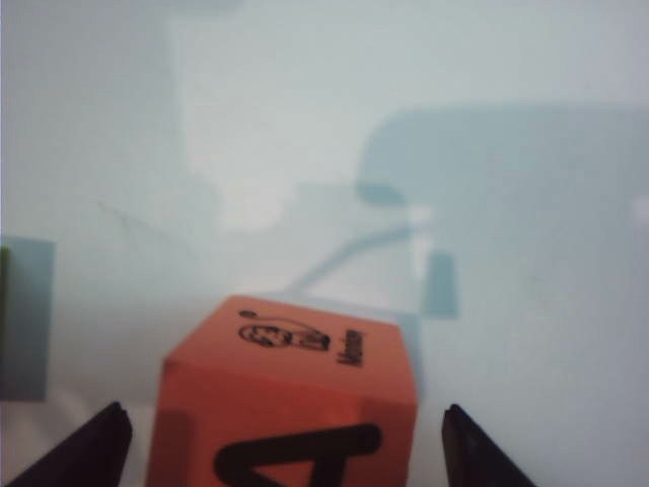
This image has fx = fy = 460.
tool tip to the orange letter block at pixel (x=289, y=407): 1.5 cm
